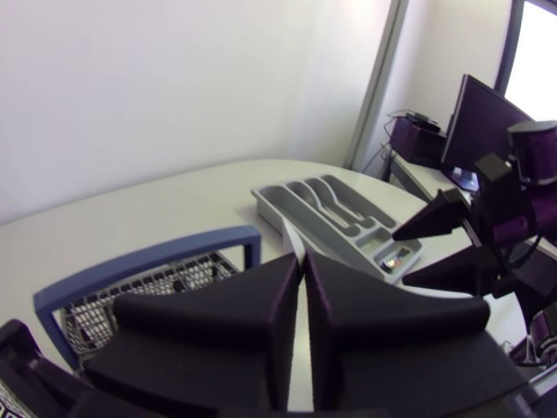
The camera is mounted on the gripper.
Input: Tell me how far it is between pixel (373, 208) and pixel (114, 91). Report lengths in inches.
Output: 28.0
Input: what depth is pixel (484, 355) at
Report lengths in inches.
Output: 1.1
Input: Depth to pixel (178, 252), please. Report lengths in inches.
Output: 7.1
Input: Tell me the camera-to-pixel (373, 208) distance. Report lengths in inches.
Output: 26.4
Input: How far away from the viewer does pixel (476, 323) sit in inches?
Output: 1.3
